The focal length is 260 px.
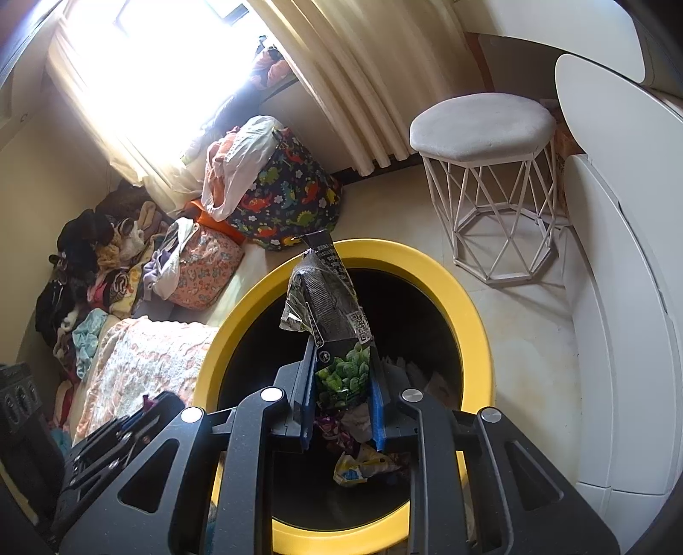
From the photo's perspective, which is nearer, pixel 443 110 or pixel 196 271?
pixel 443 110

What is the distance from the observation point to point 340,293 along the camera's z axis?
4.05 inches

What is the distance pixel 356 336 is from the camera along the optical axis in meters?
0.096

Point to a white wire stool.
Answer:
(487, 132)

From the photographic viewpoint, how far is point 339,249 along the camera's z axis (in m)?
0.252

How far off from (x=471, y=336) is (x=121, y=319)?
6.128 feet

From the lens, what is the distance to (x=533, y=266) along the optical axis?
61.0 centimetres

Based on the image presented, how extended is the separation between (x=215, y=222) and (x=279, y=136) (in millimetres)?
768

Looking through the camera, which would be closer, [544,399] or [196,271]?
[544,399]

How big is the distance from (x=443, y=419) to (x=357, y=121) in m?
1.120

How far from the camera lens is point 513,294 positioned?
24.30 inches

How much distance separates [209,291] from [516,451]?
5.107ft

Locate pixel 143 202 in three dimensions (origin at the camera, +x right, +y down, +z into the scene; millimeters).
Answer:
(-1439, -570, 1459)

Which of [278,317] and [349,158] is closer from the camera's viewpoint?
[278,317]

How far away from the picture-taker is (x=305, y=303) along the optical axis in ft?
0.335

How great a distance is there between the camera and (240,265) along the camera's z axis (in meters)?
1.511

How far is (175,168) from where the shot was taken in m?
1.352

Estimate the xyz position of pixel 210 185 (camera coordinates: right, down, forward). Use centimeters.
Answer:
(-59.3, -43.6, 103.8)
